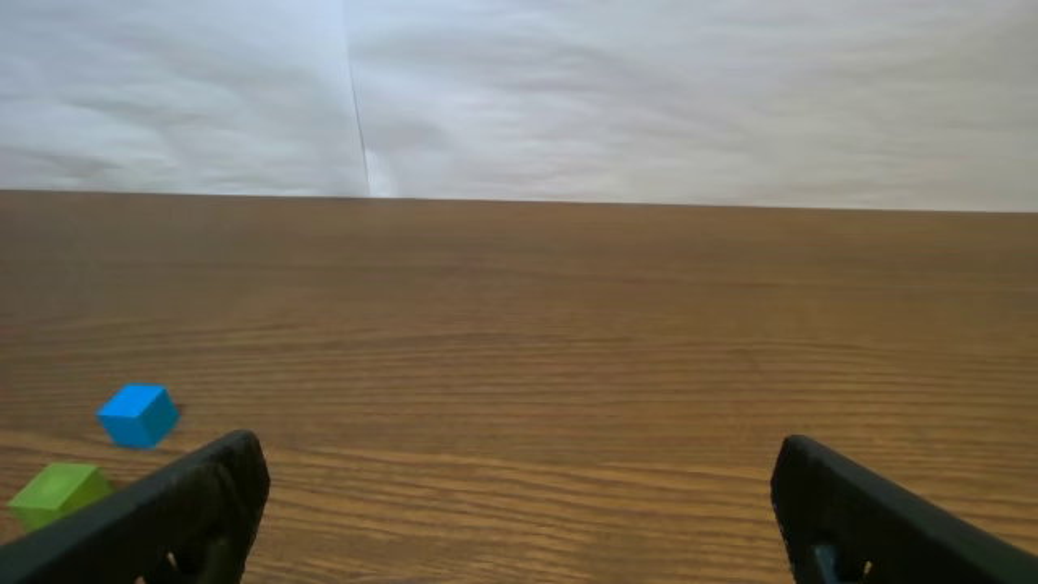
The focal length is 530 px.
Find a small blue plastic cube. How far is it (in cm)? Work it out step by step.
Position in the image: (138, 414)
Opposite edges: (121, 388), (157, 442)
Span in pixels = √((157 - 121)² + (442 - 388)²) = 65 px
Real span ≈ 4.1 cm
Distance from the camera = focal length × real span / span in pixels = 530 × 4.1 / 65 = 33.4 cm
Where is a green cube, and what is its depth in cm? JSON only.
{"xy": [67, 487], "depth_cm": 26.4}
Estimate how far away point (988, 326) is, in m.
0.42
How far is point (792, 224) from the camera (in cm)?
58.2
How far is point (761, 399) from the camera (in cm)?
35.7
